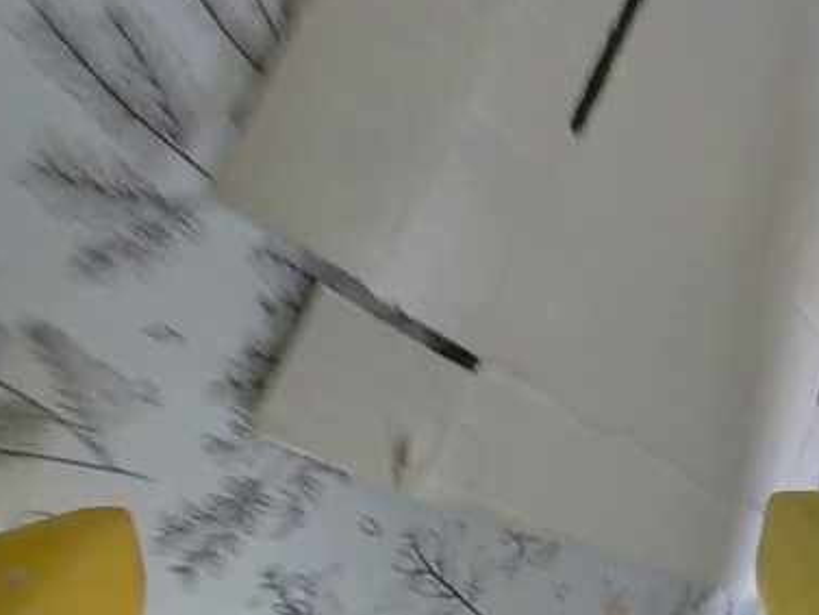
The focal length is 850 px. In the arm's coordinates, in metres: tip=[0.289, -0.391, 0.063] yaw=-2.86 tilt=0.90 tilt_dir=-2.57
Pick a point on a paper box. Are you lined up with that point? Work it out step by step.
Paper box: at (600, 211)
Going straight down, the gripper lands at: (212, 432)
Offset right in the image ~ 0.102 m
Offset up in the image ~ 0.016 m
Image right, in the arm's axes = (cos(yaw), sin(yaw)) = (cos(-2.86), sin(-2.86)) = (-0.961, -0.278)
Image up, in the arm's axes = (-sin(yaw), cos(yaw)) = (0.278, -0.961)
Move = offset right * image right + offset up * image up = 0.102 * (-0.961, -0.278) + 0.016 * (0.278, -0.961) = (-0.094, -0.044) m
Goal = tip + move = (0.289, -0.391) + (-0.094, -0.044) = (0.195, -0.435) m
Distance to move = sqrt((-0.094)**2 + (-0.044)**2) = 0.104 m
Lined up (within 0.02 m)? 0.104 >= 0.02, so no
